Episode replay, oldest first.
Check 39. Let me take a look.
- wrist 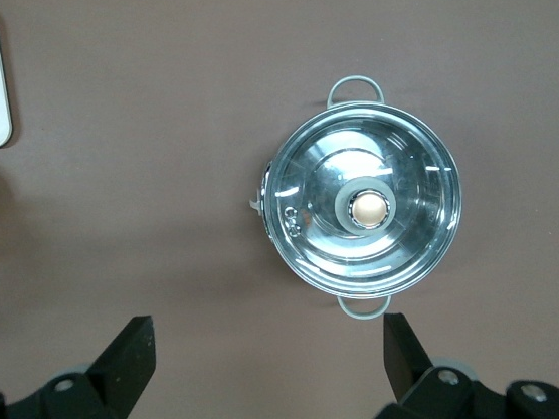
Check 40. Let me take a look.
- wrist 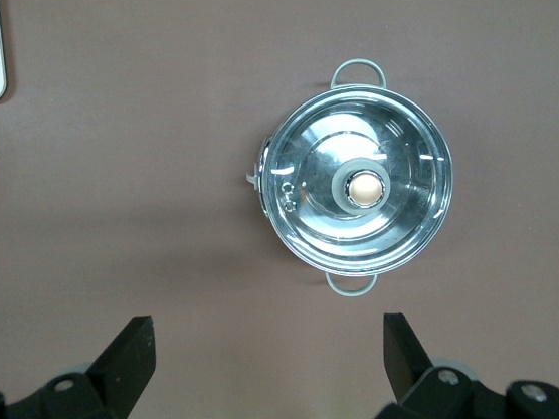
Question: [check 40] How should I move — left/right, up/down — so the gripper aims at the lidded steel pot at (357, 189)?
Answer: right by 3.3 inches, then up by 0.6 inches

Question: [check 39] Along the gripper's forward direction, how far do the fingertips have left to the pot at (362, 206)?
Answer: 10.8 inches

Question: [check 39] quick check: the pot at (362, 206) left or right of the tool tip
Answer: right

